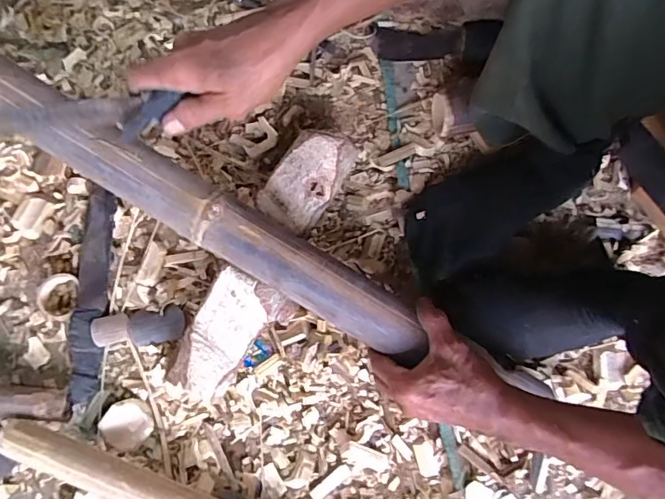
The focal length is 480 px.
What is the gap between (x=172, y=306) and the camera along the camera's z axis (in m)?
0.568

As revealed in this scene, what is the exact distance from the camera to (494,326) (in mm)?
526

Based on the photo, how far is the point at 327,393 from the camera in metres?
0.552

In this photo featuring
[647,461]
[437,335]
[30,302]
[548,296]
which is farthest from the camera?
[30,302]

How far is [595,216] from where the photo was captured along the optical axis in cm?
57.2

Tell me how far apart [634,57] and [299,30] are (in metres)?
0.234

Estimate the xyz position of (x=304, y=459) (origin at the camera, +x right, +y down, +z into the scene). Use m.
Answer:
(-0.031, 0.236, 0.537)

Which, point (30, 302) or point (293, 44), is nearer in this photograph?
point (293, 44)

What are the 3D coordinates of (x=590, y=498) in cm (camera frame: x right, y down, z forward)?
(28.3, 27.3, 52.1)

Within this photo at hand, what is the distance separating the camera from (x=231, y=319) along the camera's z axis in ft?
1.705

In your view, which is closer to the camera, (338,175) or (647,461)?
(647,461)

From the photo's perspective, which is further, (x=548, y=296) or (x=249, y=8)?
(x=249, y=8)

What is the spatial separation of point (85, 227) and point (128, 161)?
0.165 m

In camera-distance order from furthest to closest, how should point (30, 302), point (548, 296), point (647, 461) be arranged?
1. point (30, 302)
2. point (548, 296)
3. point (647, 461)

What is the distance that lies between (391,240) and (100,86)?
0.418 metres

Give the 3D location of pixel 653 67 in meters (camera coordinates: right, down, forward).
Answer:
(0.180, -0.102, 0.268)

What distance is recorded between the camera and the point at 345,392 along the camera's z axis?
0.553 metres

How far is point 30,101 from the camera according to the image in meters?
0.464

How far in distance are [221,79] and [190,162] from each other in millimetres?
230

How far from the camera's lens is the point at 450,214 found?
1.813 ft

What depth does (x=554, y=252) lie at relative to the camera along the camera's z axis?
0.560 meters

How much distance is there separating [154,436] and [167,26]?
0.508m

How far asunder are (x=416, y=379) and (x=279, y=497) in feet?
0.714
